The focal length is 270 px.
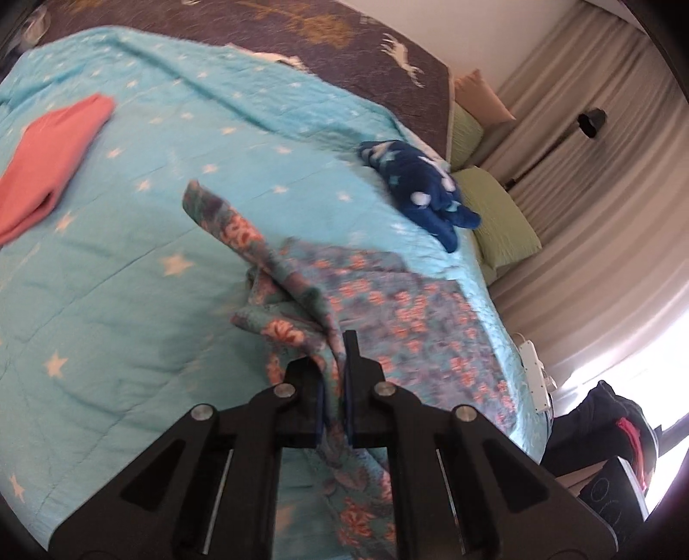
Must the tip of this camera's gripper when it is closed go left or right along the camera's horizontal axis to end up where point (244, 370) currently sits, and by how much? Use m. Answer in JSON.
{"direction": "left", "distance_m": 0.066}

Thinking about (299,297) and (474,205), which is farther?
(474,205)

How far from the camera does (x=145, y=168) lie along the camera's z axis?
0.232 metres

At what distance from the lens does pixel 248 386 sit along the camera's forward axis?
17.4cm

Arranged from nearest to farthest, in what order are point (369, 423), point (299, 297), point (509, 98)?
1. point (369, 423)
2. point (299, 297)
3. point (509, 98)

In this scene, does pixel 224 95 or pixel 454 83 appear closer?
pixel 224 95

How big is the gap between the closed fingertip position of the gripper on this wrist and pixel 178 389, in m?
0.114

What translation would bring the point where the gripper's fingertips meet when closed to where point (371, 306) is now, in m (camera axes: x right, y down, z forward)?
(0.040, 0.000, 0.148)

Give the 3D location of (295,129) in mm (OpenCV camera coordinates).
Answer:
(-97, -359, 589)

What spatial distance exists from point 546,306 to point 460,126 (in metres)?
0.998

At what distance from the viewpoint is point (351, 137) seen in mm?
702

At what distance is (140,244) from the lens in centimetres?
18.8

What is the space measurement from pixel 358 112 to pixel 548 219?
1057 millimetres

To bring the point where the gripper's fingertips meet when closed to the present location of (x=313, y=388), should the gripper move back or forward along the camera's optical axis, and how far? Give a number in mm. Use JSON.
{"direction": "back", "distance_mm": 50}

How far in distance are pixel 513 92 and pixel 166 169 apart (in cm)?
191.1

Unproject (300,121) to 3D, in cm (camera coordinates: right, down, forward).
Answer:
(-8.6, -38.8, 59.6)

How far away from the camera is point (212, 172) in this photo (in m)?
0.281

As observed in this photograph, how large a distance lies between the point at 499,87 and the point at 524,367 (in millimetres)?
1682

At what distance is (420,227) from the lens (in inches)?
18.78

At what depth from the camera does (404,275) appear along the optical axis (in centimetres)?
33.7

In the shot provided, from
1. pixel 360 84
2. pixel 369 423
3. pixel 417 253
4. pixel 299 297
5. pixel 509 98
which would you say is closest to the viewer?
pixel 369 423

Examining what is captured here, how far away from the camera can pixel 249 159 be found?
331mm

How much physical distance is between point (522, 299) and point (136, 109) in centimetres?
160.9

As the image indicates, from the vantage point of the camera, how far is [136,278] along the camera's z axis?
0.172m

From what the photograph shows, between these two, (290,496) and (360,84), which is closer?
(290,496)

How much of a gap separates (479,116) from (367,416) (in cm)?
157.8

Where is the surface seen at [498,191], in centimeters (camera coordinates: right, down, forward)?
(80.9, -40.6, 108.0)
